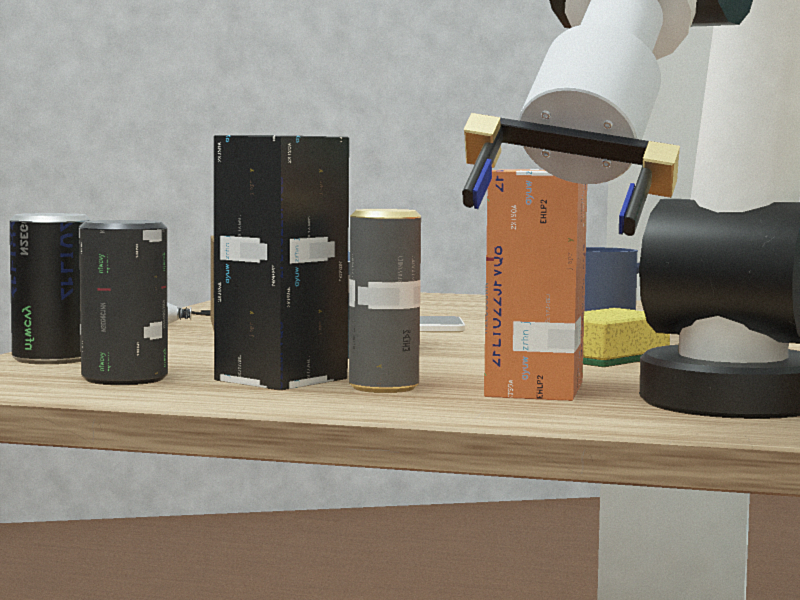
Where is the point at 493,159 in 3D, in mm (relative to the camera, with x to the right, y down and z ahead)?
(51, -76, 781)

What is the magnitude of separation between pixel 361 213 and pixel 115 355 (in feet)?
0.702

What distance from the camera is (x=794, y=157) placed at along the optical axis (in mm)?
1012

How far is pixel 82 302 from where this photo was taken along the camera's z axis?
109.3 centimetres

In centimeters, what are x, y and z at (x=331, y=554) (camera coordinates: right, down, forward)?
(-16.7, 62.1, 351.9)

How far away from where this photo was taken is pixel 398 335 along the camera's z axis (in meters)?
1.059

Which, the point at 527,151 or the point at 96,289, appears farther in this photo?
the point at 96,289

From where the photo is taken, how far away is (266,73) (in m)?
3.808

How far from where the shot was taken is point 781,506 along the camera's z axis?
13.282 ft

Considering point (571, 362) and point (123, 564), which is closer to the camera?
point (571, 362)

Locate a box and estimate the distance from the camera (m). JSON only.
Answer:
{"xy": [534, 286], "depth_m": 1.038}

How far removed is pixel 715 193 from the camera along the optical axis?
39.77 inches

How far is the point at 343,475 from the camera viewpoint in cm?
396.7

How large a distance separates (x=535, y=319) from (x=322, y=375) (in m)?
0.176

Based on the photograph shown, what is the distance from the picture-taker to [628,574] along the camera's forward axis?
236.7 cm

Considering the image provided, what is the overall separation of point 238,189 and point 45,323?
22.0 cm

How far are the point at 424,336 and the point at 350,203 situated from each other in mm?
2522

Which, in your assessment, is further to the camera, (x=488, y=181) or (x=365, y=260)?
(x=365, y=260)
